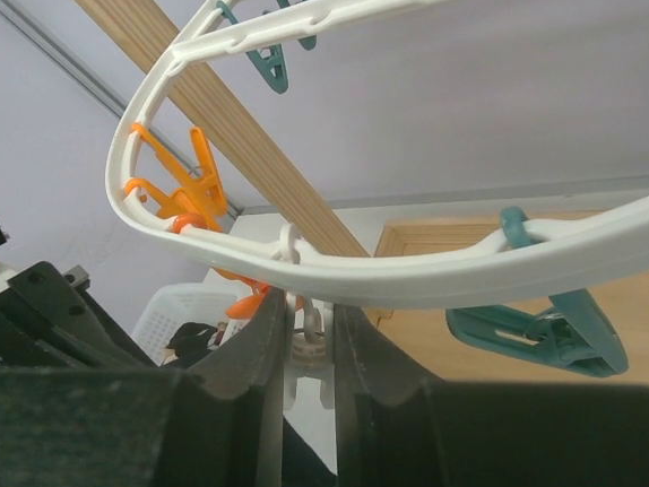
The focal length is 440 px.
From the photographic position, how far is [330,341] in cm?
12.6

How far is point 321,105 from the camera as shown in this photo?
664 millimetres

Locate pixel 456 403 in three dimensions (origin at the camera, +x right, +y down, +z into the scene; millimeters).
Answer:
(10, 12, 33)

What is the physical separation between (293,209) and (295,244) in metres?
0.355

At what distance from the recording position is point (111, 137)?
0.862m

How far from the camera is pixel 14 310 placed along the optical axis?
20.4 centimetres

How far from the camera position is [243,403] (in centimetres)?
4.3

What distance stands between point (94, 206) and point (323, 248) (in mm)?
552

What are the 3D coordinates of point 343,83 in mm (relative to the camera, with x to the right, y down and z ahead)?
(25, -221, 608)

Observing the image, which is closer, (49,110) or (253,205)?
(49,110)

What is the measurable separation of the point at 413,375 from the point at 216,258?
0.263ft

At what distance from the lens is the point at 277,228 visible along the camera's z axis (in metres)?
0.932

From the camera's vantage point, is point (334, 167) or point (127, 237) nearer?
point (334, 167)

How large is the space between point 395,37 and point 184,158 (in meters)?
0.595

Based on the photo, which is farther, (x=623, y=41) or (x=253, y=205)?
(x=253, y=205)

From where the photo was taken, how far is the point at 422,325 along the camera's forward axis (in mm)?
601

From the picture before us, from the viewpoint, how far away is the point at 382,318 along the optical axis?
0.636 metres

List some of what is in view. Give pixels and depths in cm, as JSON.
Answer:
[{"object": "white peg", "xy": [309, 338], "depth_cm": 12.8}]
